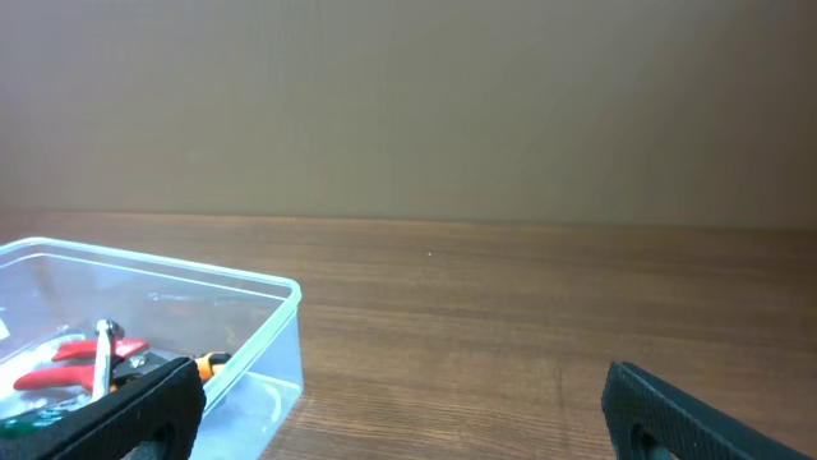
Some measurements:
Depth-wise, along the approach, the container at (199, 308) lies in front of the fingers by 243 millimeters.
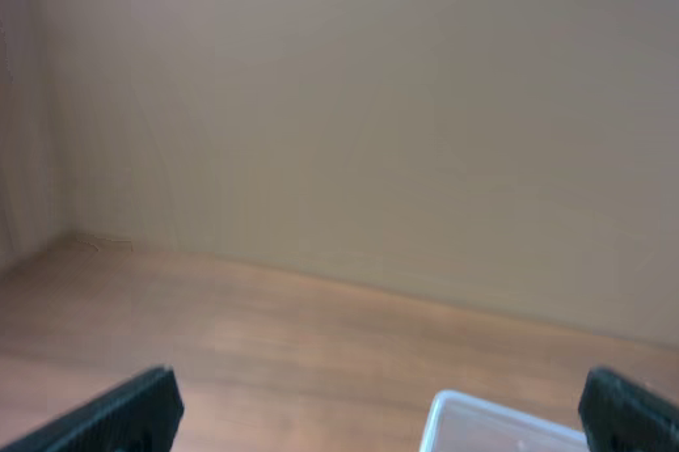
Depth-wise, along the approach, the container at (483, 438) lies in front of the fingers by 247 millimeters.
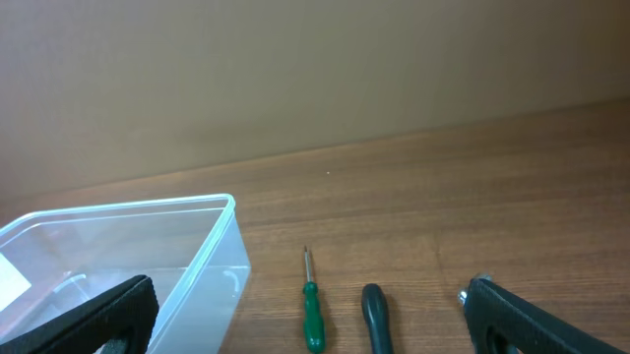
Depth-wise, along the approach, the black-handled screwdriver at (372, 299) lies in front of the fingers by 143 millimeters.
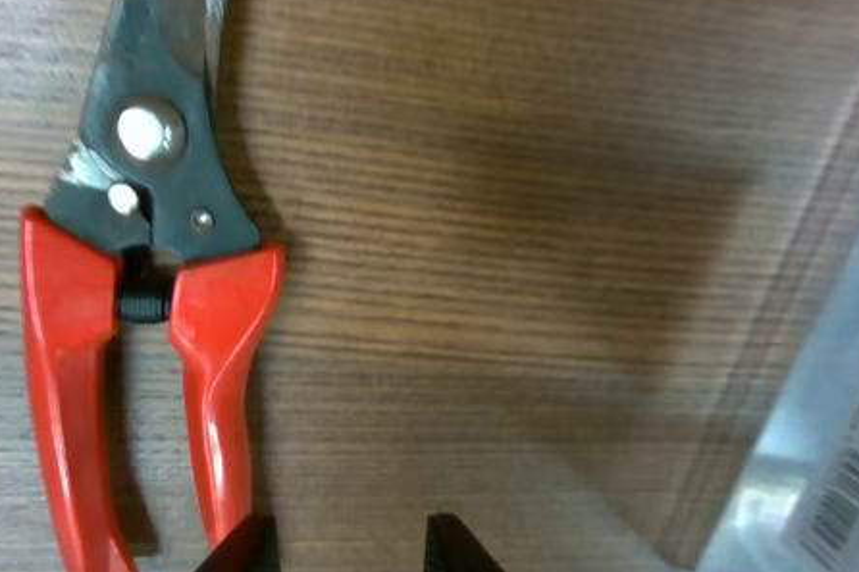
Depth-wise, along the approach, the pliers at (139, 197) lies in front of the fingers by 47 millimeters.
